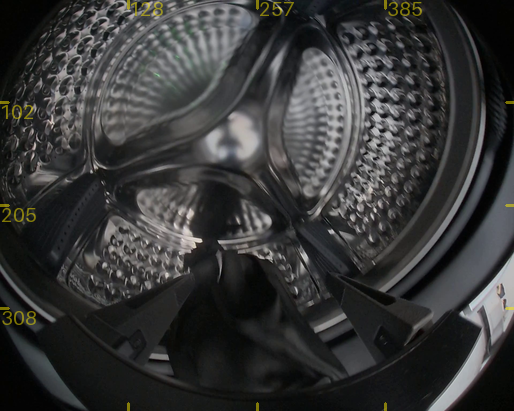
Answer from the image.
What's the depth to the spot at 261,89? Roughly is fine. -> 0.15 meters
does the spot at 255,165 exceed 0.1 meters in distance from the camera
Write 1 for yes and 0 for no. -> 1
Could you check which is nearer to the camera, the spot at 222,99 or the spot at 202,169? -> the spot at 222,99
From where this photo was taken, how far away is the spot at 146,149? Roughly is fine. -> 0.16 meters
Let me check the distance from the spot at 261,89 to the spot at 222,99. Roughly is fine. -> 0.05 meters
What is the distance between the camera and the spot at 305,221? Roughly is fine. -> 0.29 meters
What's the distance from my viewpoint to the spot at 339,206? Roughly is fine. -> 0.27 meters
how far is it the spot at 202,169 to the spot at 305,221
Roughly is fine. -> 0.23 meters
